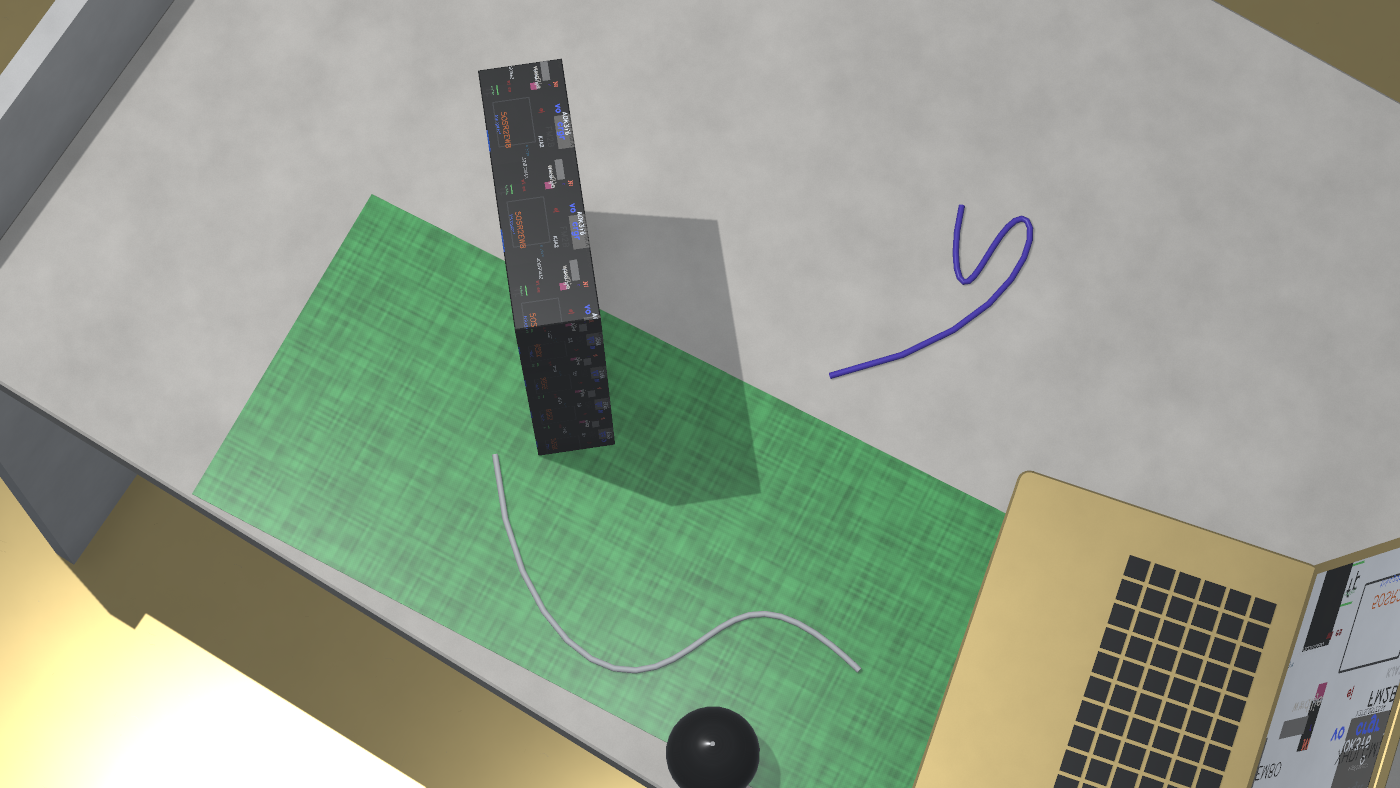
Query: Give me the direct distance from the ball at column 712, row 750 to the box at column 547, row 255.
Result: roughly 38 cm
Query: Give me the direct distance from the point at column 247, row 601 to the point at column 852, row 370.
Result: roughly 83 cm
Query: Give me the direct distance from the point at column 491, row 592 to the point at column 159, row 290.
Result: roughly 34 cm
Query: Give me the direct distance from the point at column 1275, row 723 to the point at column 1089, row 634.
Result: roughly 15 cm
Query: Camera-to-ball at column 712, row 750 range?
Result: roughly 238 cm
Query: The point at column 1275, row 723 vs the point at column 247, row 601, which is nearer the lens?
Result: the point at column 1275, row 723
